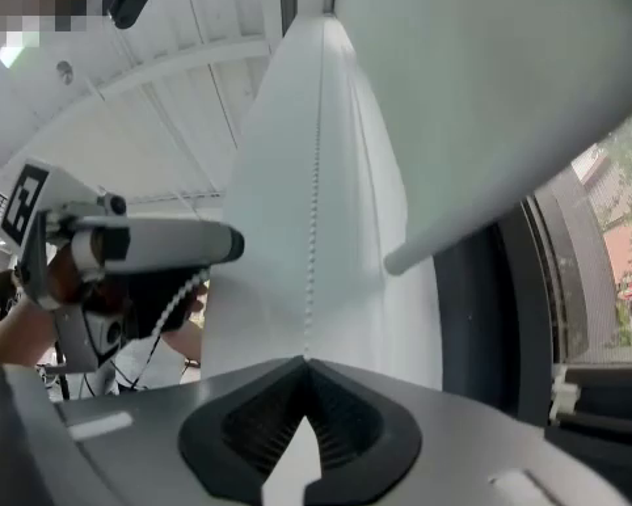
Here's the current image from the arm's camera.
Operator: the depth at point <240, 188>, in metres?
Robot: Its depth is about 0.210 meters.
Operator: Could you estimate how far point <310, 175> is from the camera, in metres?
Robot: The depth is 0.221 meters.
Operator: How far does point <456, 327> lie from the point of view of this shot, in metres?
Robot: Close to 0.146 meters.
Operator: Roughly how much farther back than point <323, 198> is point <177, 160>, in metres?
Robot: 1.827 meters, approximately.
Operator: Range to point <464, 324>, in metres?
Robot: Looks like 0.139 meters.
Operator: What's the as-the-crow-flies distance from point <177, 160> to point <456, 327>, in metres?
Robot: I get 2.909 meters.
